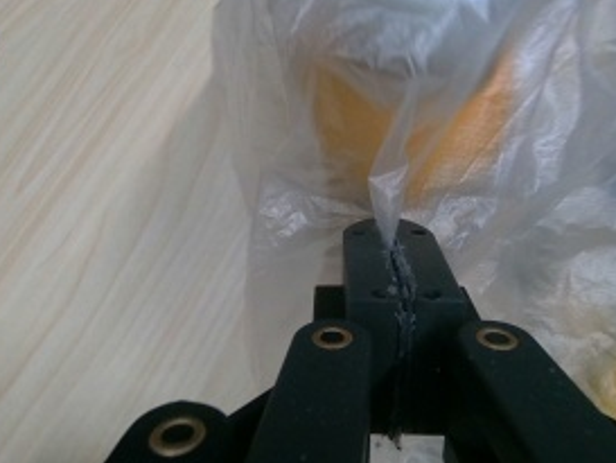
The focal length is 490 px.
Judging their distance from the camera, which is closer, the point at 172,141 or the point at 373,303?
the point at 373,303

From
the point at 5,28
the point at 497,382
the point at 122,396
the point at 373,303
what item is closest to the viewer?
the point at 497,382

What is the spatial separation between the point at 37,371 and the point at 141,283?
0.058 metres

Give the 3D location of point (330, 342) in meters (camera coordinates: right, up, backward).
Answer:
(0.004, -0.017, -0.076)

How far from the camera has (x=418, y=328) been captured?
3.19 inches

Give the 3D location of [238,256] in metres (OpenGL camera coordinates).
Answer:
(-0.033, -0.012, -0.239)

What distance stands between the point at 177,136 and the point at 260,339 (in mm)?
118

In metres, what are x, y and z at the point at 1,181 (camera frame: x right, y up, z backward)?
(-0.157, 0.026, -0.262)

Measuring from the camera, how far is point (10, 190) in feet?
0.852

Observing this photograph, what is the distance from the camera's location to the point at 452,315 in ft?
0.265

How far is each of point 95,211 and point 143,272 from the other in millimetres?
43

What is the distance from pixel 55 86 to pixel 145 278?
0.422ft

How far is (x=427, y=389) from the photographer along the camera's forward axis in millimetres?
82

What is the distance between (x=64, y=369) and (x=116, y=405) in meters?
0.030

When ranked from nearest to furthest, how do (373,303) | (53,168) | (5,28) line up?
(373,303) → (53,168) → (5,28)

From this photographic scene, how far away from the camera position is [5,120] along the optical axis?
0.903ft

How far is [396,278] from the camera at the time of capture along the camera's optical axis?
0.090m

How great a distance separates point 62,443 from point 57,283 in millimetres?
72

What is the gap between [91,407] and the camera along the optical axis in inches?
8.64

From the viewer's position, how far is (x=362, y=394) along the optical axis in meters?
0.061

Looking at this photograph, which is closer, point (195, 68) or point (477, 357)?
point (477, 357)

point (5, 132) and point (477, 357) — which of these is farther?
point (5, 132)

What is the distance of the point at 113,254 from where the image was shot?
244mm
